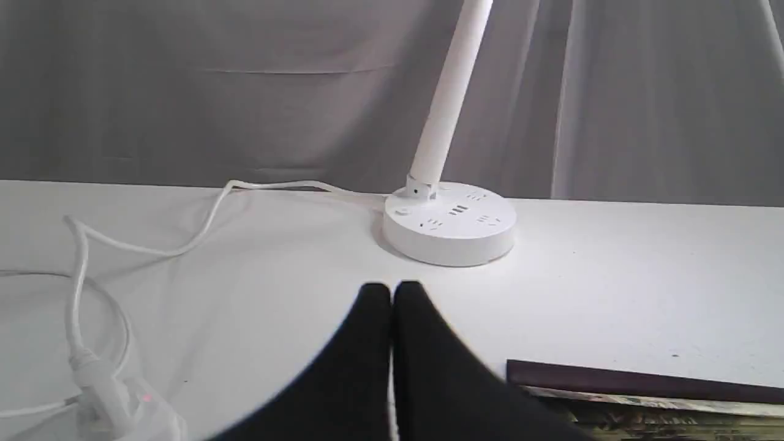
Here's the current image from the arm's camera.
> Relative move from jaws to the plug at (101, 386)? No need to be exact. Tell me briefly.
The move is 161 millimetres left, 145 millimetres down and 156 millimetres forward.
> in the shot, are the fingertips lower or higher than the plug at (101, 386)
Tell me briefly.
The fingertips are higher in the shot.
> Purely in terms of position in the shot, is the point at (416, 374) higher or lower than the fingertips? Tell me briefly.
The point at (416, 374) is lower in the shot.
